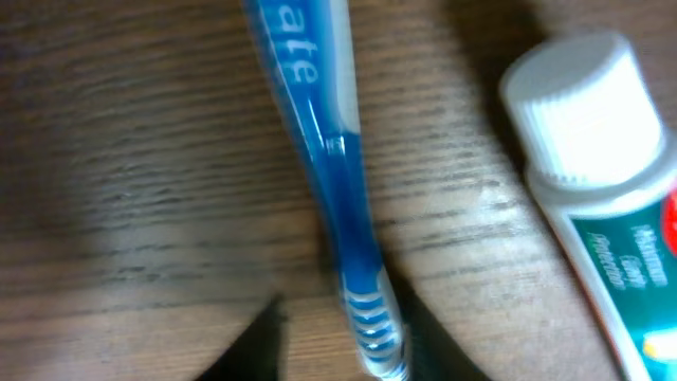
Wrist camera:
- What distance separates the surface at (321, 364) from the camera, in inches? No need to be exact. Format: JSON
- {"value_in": 4}
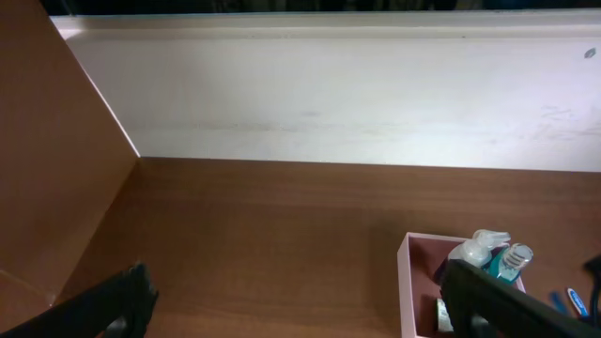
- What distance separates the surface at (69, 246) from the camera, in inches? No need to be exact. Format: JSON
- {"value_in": 27}
